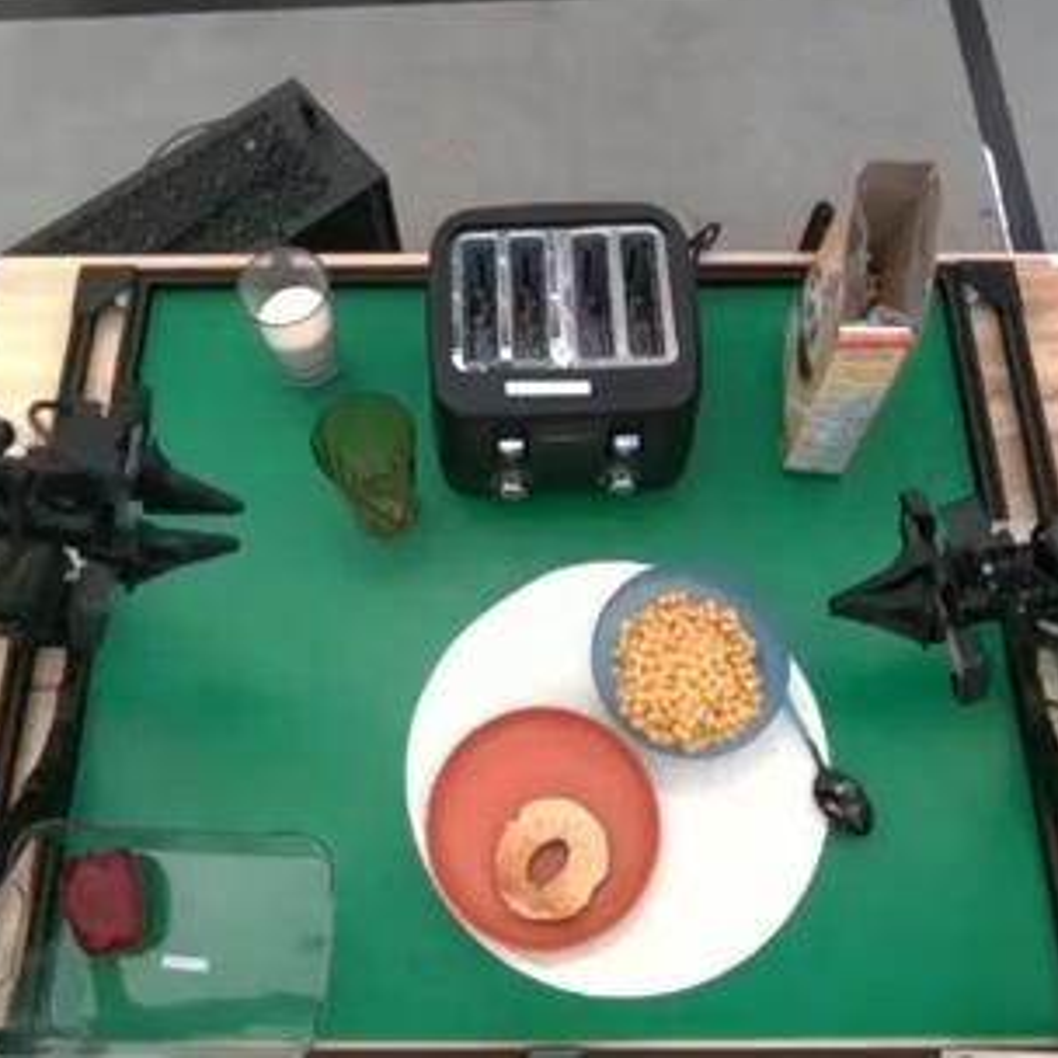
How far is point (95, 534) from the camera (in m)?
0.734
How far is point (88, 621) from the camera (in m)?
0.690
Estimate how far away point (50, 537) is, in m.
0.731
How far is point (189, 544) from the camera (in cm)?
75.0
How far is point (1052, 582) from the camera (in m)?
0.838
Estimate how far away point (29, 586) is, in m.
0.913
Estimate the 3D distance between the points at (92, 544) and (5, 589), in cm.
21.5
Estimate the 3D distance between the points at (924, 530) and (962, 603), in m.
0.085
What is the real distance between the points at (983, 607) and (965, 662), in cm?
7.3
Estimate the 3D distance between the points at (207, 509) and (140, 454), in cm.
6.0
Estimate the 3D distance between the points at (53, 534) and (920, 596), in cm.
62.4
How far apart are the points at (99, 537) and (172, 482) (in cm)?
6.2
